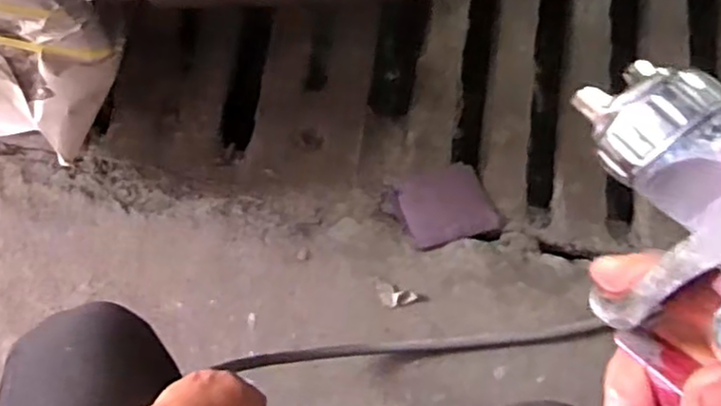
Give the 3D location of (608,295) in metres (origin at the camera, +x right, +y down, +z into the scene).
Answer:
(0.091, 0.034, 0.264)

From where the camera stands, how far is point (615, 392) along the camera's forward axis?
0.880ft

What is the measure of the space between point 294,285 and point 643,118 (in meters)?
0.768

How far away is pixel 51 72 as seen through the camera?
0.751 metres

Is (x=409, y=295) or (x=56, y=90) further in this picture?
(x=409, y=295)

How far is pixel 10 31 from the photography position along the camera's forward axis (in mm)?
716

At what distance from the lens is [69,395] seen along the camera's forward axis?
50.7cm

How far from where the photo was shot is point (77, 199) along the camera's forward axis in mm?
934

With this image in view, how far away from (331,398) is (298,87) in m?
0.481

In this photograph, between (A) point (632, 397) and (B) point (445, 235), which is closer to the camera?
(A) point (632, 397)

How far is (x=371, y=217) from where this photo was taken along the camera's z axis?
101.6cm

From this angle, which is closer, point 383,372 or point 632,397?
point 632,397

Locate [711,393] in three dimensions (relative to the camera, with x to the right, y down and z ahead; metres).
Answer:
(0.102, 0.055, 0.215)

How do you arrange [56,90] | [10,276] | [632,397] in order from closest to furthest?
[632,397]
[56,90]
[10,276]

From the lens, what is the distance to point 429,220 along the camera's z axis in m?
1.008

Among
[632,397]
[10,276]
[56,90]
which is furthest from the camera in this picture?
[10,276]

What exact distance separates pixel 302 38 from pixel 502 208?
420mm

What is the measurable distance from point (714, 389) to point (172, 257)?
79.1 cm

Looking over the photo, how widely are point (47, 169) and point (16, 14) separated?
341 millimetres

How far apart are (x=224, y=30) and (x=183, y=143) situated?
208mm

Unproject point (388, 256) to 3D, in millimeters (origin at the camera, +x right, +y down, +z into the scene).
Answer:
(36, 76, 977)

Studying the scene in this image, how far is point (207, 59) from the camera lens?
3.495ft

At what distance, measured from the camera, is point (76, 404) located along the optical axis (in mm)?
505
